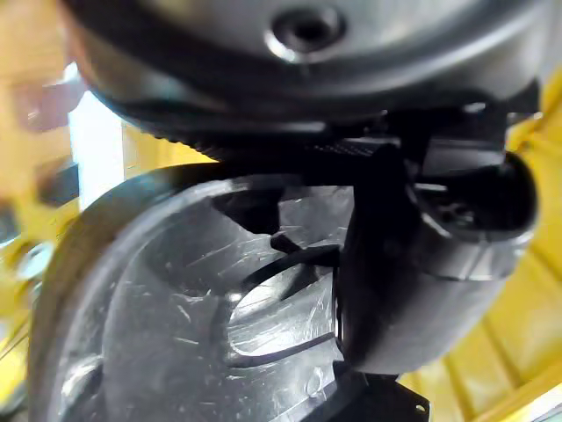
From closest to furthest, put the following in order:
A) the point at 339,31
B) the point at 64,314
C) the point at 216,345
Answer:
the point at 339,31 → the point at 64,314 → the point at 216,345

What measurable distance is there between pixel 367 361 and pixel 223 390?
54 millimetres

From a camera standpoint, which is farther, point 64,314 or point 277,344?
point 277,344

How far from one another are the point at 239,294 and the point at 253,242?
1.9 cm

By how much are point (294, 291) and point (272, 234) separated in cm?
3.0

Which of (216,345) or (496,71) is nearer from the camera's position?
(496,71)

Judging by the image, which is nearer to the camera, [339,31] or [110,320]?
[339,31]

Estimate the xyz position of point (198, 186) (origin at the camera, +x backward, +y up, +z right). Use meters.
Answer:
(-0.068, 0.010, -0.025)

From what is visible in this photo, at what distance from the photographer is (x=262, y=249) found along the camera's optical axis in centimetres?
8.2

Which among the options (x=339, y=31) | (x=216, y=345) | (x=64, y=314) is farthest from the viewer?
(x=216, y=345)

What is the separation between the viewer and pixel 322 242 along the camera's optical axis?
9.2 cm

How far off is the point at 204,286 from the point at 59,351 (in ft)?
0.121

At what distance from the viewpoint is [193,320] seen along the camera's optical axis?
83 mm

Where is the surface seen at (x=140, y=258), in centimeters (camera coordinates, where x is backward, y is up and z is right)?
(-7.2, -0.9, -4.2)

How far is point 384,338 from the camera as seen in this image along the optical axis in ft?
0.226

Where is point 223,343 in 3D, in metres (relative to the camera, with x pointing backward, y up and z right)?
(-0.090, -0.040, -0.024)

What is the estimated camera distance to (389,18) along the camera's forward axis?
0.039 meters

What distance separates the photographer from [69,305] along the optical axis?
6.4 centimetres

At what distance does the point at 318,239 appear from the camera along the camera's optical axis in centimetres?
9.1

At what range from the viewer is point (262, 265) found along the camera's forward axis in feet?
0.278

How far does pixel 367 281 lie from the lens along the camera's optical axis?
0.215 feet

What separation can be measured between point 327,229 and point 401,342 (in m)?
0.040
